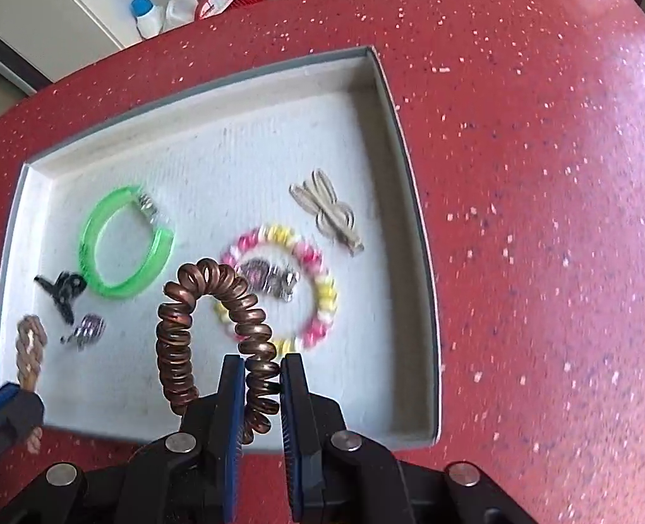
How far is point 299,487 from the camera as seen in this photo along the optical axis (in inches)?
2.57

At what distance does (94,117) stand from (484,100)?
317 mm

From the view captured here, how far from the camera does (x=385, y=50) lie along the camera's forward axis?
0.792 feet

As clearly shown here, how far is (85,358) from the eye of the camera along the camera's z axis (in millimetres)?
217

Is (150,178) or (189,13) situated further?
(189,13)

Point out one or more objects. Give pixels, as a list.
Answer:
- coppery brown spiral hair tie (206, 319)

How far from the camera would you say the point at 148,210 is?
219mm

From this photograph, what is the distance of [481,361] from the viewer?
17.8 centimetres

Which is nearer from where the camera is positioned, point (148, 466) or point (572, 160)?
point (148, 466)

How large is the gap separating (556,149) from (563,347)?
0.11m

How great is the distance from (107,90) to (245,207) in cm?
21.3

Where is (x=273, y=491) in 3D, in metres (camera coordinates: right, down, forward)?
(-0.021, 0.120, 0.177)

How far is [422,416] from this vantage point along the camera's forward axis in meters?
0.16

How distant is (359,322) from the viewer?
0.19m

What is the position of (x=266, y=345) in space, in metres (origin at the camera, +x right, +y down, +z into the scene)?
(-0.018, 0.027, 0.122)

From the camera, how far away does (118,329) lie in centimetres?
21.7

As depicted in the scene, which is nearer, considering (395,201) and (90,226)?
(395,201)

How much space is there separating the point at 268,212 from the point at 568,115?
20.4 centimetres
